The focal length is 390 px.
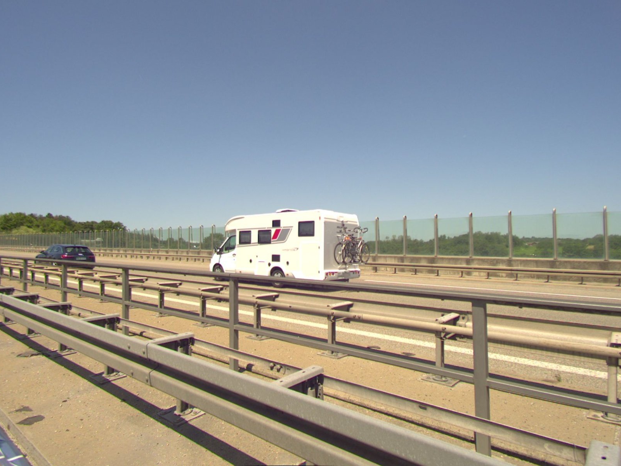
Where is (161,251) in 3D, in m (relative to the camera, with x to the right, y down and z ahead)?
(-16.96, 2.04, 43.13)

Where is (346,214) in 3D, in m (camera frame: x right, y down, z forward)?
(1.14, -0.58, 12.56)

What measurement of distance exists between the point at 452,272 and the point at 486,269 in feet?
7.81

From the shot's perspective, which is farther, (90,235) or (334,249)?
(90,235)

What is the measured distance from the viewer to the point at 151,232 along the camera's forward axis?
44.9 meters

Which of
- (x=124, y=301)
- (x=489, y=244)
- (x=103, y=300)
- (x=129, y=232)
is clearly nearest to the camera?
(x=103, y=300)

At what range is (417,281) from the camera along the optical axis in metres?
12.7

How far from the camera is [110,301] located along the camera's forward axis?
9.14 m

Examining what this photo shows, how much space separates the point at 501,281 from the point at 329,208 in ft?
36.5

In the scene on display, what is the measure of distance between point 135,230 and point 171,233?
316 inches

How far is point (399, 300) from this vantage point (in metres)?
11.5

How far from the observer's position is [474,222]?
2242 centimetres

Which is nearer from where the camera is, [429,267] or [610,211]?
[429,267]

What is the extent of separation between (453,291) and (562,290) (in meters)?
5.35

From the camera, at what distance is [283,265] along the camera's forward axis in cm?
1418

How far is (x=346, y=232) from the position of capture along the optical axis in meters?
12.4

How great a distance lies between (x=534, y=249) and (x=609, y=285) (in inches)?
139

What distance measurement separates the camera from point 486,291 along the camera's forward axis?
15436 millimetres

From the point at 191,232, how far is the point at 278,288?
2795 centimetres

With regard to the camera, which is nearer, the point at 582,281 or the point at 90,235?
the point at 582,281

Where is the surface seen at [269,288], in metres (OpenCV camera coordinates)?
(-1.54, 2.03, 14.50)

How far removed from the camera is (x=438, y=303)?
11.2 metres

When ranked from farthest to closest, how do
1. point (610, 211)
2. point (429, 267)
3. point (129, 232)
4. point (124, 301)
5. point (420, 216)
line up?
point (129, 232)
point (610, 211)
point (420, 216)
point (429, 267)
point (124, 301)
